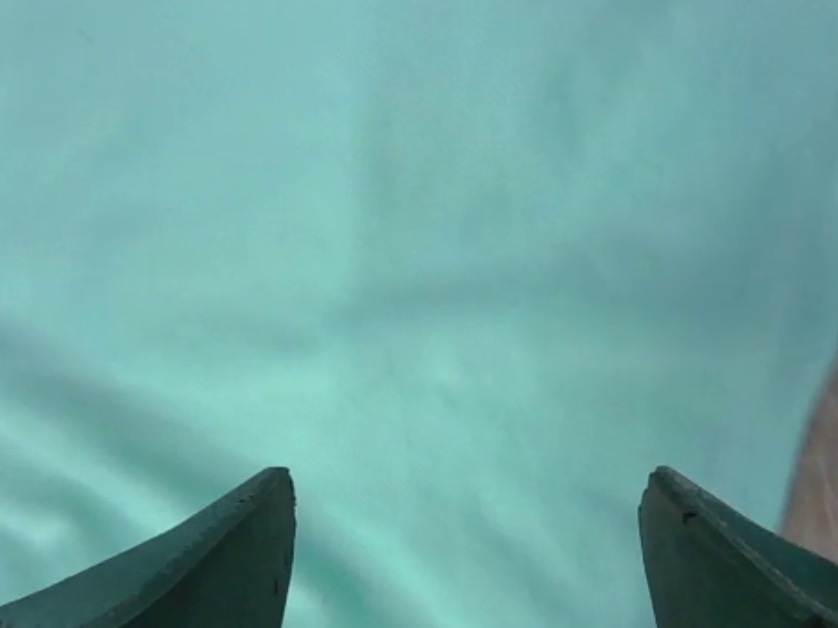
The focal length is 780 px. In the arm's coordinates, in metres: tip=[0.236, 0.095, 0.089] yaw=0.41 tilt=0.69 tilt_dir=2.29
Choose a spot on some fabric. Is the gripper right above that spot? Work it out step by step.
Fabric: at (391, 226)
Where the gripper would land: (538, 386)
Offset right in the picture ≈ -0.045 m
Offset up in the picture ≈ 0.046 m
Picture right, in the arm's axes = (cos(yaw), sin(yaw)) = (cos(0.41), sin(0.41)) = (0.917, 0.399)
Picture up, in the arm's axes = (-sin(yaw), cos(yaw)) = (-0.399, 0.917)
Move = offset right × picture right + offset up × picture up = -0.045 × (0.917, 0.399) + 0.046 × (-0.399, 0.917) = (-0.060, 0.024) m
Goal = tip + move = (0.236, 0.095) + (-0.060, 0.024) = (0.176, 0.119) m
Distance to move = √((-0.060)² + 0.024²) = 0.065 m
Lined up (within 0.02 m)? 0.065 ≥ 0.02, so no
